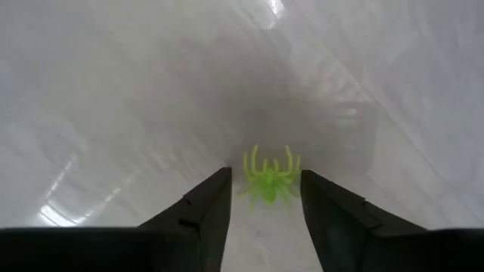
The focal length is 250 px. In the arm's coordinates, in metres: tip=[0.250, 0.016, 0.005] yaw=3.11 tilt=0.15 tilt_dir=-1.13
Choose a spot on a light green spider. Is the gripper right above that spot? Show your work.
Light green spider: pixel (268, 181)
Where the gripper would land: (270, 178)
Gap right in the picture ~ -0.001 m
Gap up in the picture ~ -0.001 m
Picture right, in the arm's axes = (cos(yaw), sin(yaw)) = (cos(3.11), sin(3.11)) = (-1.000, 0.032)
Picture up, in the arm's axes = (-sin(yaw), cos(yaw)) = (-0.032, -1.000)
Move = gap right * picture right + gap up * picture up = -0.001 * (-1.000, 0.032) + (-0.001) * (-0.032, -1.000) = (0.001, 0.001) m
Target = tip + move = (0.250, 0.016) + (0.001, 0.001) = (0.251, 0.017) m
Distance to move = sqrt(0.001**2 + 0.001**2) = 0.001 m
Lined up (within 0.02 m)? 0.001 < 0.02, so yes
